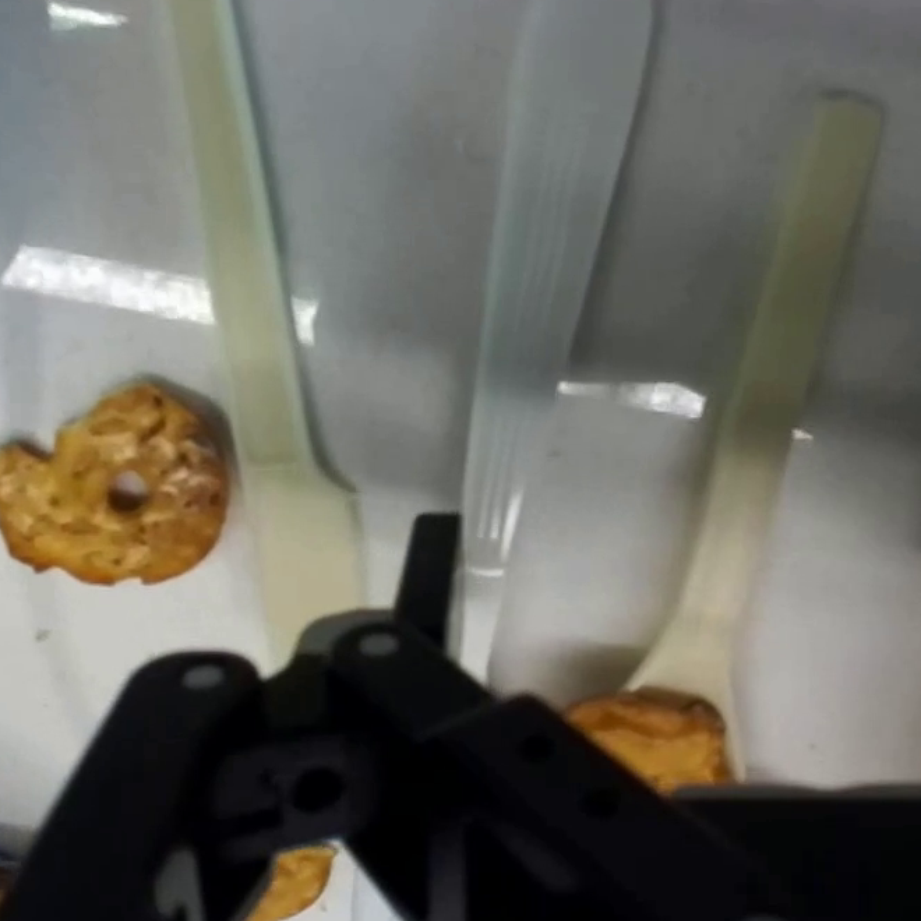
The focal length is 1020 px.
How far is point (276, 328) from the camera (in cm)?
15.6
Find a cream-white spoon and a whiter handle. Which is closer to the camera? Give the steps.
Cream-white spoon: pixel (726, 529), depth ~ 17.3 cm
Whiter handle: pixel (557, 237), depth ~ 15.1 cm
Compare the depths: 15.1 < 17.3
Answer: whiter handle
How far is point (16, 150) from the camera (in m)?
0.145
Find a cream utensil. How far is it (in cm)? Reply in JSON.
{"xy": [254, 304], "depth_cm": 15.4}
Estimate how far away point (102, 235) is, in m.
0.150
